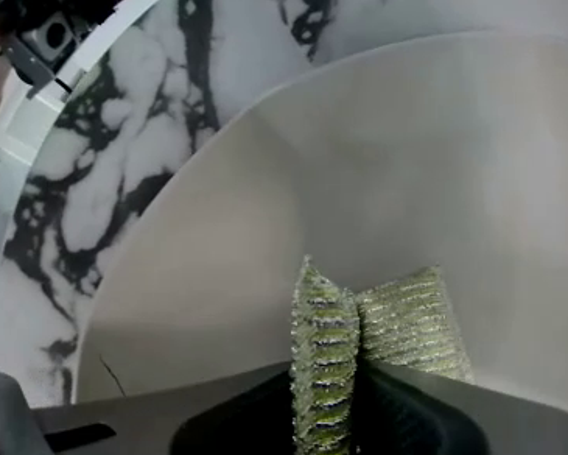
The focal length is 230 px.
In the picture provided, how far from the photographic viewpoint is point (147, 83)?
8.6cm

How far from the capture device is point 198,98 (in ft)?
0.34

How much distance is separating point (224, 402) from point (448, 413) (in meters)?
0.07

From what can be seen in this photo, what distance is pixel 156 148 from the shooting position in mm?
97

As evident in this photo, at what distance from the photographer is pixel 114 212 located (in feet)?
0.30

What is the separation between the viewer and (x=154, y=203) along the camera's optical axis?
0.10m

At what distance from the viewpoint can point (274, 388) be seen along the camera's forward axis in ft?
0.24

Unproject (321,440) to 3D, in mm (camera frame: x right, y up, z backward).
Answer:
(10, -80, -69)

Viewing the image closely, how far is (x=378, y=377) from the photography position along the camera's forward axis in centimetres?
7.2

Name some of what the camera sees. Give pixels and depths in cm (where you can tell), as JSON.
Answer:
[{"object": "pan", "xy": [531, 203]}, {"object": "marble counter", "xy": [143, 155], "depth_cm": 9.4}, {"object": "folded green-gold scrubber", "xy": [324, 387]}]

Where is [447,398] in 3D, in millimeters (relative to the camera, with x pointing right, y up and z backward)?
(46, -51, -48)

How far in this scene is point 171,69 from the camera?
0.297 ft

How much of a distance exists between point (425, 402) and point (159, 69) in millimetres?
153
